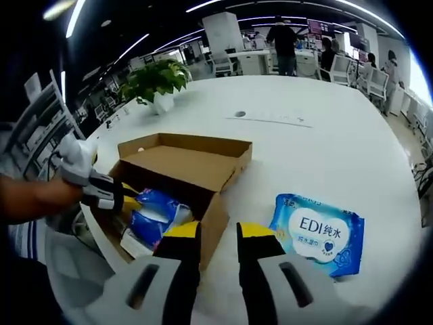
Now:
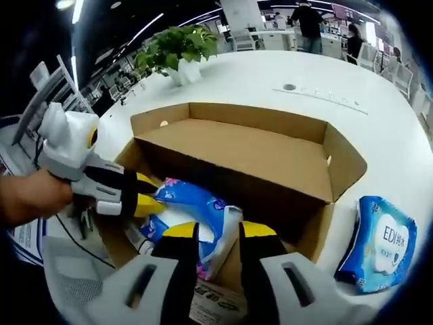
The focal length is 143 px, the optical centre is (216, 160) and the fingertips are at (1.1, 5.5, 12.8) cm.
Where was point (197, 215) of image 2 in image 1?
[161, 210]
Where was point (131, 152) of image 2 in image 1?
[118, 169]
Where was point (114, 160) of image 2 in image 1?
[107, 174]
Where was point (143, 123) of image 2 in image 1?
[126, 149]
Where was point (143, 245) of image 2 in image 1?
[125, 230]
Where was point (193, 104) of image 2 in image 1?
[161, 134]
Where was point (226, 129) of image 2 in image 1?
[181, 153]
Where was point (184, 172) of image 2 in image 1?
[151, 181]
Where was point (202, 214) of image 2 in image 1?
[164, 210]
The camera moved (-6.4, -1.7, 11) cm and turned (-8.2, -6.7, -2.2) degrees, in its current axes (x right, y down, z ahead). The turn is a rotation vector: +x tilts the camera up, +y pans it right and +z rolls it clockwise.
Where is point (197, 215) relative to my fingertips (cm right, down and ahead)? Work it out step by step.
Match in image 1: (161, 210)
Lens distortion: too large to triangulate
Depth ≈ 15.9 cm
Right of the camera ≈ -2.3 cm
Down from the camera ≈ 6.6 cm
Offset = (right, down, depth) - fingertips = (-2.3, 6.6, 15.9) - (1.1, 5.5, 12.8) = (-3.4, 1.1, 3.1) cm
Between the fingers? no
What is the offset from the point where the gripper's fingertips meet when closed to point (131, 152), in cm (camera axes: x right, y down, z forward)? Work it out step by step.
Match in image 1: (118, 169)
Lens distortion: too large to triangulate
Depth ≈ 22.6 cm
Right of the camera ≈ -15.5 cm
Down from the camera ≈ -1.5 cm
Offset = (right, down, depth) - fingertips = (-15.5, -1.5, 22.6) - (1.1, 5.5, 12.8) = (-16.6, -7.0, 9.8) cm
Between the fingers? no
